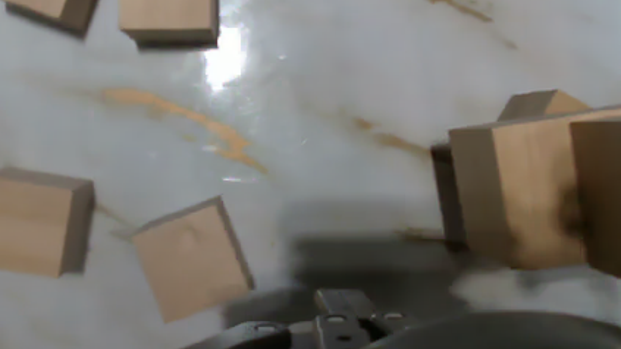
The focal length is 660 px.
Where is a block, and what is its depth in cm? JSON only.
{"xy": [185, 244], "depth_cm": 34.6}
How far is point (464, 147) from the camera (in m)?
0.311
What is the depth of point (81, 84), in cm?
39.6
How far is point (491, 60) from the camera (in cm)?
38.7
